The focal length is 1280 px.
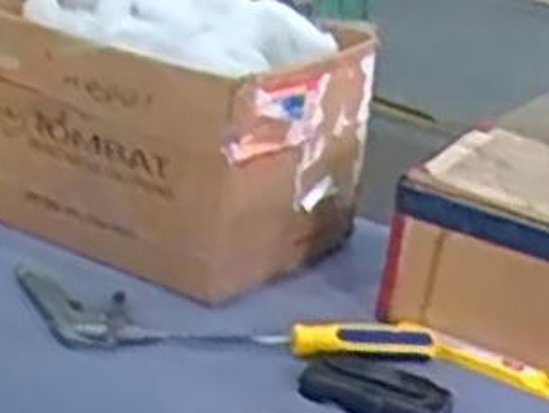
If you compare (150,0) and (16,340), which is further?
(150,0)

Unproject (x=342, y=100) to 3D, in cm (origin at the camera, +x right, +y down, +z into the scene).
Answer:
(5.8, -9.2, 111.5)

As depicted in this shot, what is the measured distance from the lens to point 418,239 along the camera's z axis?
106.4 cm

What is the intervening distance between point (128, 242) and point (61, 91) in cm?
13.9

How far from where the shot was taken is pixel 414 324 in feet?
3.482

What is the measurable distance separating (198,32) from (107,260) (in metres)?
0.210

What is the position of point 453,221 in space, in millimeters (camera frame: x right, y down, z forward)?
(137, 11, 1005)

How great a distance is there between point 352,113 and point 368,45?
2.52 inches

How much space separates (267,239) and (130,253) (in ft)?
0.419

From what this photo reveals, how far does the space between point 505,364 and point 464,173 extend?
17.4cm

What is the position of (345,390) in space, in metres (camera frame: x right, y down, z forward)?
(0.051, 0.132, 0.945)

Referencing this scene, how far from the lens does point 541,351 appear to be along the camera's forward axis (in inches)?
40.92

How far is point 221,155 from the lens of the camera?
1019 millimetres

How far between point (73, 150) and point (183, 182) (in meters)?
0.111

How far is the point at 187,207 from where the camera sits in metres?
1.031

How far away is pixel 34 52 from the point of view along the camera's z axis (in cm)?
104.8

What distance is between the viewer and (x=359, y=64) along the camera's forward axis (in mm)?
1135

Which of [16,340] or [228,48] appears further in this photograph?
[228,48]

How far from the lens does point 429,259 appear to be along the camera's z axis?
3.499 feet

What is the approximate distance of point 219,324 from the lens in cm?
102.1

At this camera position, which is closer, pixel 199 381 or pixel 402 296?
pixel 199 381
